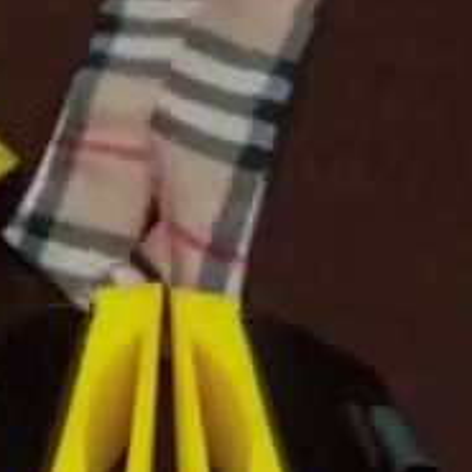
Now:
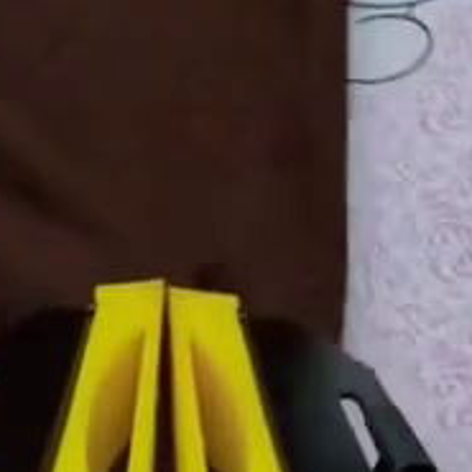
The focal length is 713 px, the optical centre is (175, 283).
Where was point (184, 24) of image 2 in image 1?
out of view
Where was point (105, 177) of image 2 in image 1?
out of view
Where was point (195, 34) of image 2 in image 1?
out of view
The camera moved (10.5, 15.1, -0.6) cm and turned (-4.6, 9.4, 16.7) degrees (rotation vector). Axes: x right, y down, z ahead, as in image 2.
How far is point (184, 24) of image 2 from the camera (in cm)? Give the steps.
Match in image 1: out of view, so can't triangulate
Estimated depth ≈ 18.0 cm
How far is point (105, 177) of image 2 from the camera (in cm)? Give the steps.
Match in image 1: out of view, so can't triangulate
Estimated depth ≈ 18.1 cm
